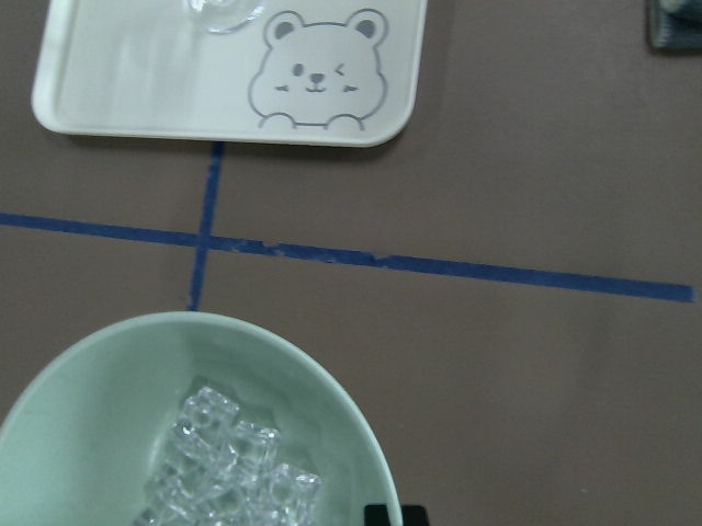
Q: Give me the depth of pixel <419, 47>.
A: ~34.7cm
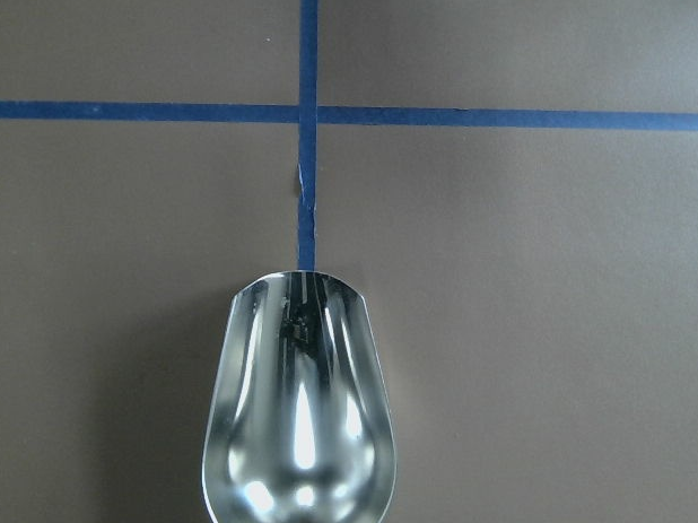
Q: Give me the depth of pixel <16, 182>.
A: ~29.3cm
